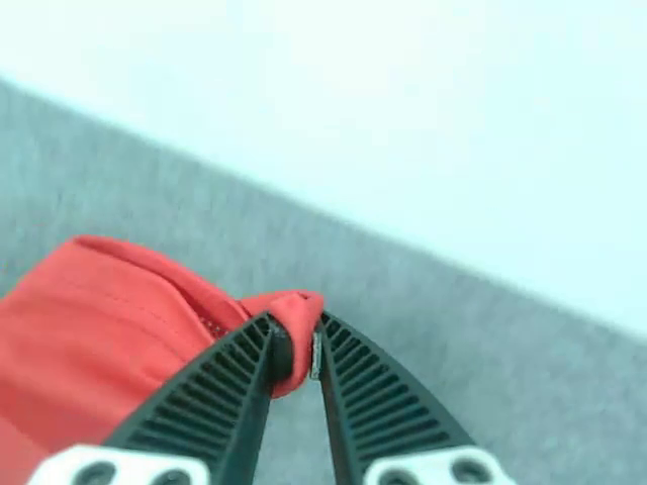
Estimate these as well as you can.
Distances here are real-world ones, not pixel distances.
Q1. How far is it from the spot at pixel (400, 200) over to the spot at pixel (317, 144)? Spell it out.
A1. Nine centimetres.

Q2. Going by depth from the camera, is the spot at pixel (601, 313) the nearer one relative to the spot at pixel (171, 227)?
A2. No.

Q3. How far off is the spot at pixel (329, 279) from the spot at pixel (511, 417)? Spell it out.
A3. Nineteen centimetres.

